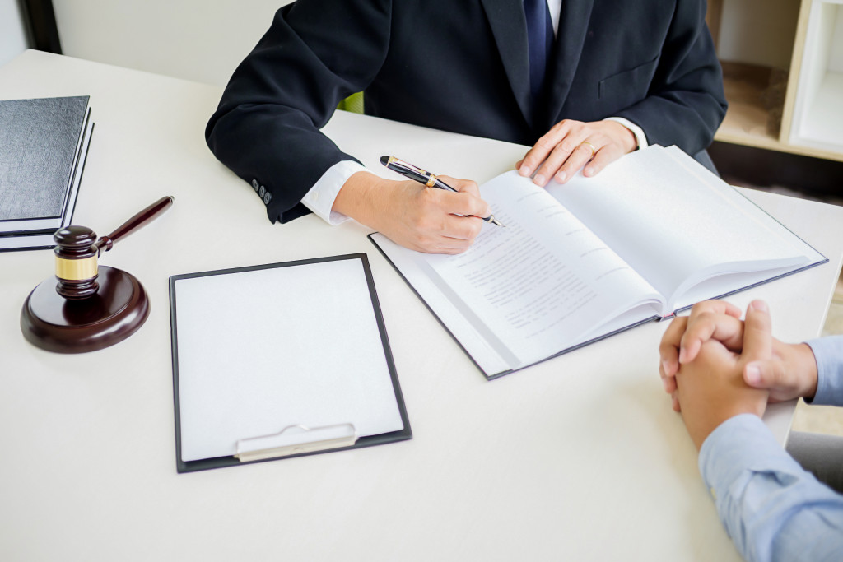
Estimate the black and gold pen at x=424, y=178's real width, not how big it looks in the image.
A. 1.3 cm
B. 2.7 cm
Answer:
A
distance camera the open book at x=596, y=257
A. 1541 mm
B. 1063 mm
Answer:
B
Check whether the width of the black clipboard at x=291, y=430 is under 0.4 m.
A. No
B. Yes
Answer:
B
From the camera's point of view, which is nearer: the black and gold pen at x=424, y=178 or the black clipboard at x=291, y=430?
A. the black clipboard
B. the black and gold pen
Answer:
A
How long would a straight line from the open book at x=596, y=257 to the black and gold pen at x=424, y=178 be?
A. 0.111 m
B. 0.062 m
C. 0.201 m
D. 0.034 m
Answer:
C
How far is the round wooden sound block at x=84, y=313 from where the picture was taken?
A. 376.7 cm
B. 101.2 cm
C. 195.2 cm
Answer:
B
